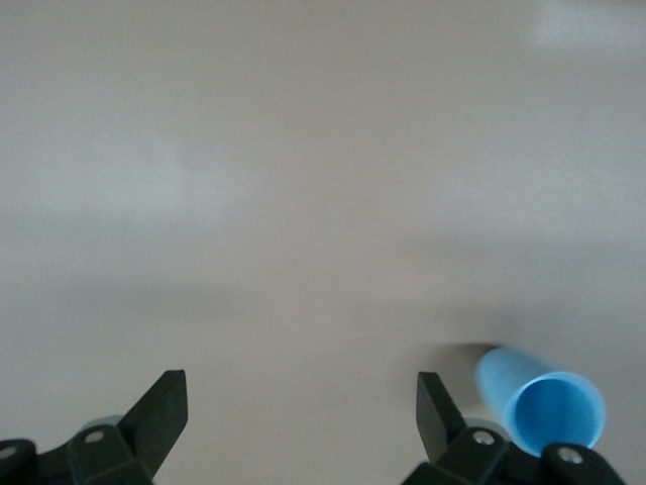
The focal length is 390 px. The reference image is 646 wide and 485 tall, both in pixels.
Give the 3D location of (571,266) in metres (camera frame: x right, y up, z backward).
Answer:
(0.259, -0.020, -0.409)

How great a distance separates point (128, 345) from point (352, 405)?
0.256 metres

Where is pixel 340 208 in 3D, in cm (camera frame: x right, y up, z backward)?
(1.5, 4.0, -41.0)

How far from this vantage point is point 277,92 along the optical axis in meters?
0.401

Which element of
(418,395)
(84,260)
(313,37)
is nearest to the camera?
(418,395)

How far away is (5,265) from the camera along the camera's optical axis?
424 mm

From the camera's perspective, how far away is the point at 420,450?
0.431 meters

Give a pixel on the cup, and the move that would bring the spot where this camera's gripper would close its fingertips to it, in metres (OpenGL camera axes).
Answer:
[545,409], offset (0.222, -0.095, -0.210)

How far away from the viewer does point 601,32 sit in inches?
15.25

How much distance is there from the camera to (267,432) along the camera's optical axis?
43.4 centimetres

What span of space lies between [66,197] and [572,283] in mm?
547

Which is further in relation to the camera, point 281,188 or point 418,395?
point 281,188

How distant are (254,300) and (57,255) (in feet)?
0.726

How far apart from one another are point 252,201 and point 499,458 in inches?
13.80

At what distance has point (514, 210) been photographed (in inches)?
15.95

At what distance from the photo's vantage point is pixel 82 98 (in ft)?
1.331

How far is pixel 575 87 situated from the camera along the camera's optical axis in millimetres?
393

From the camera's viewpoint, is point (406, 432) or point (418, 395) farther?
point (406, 432)
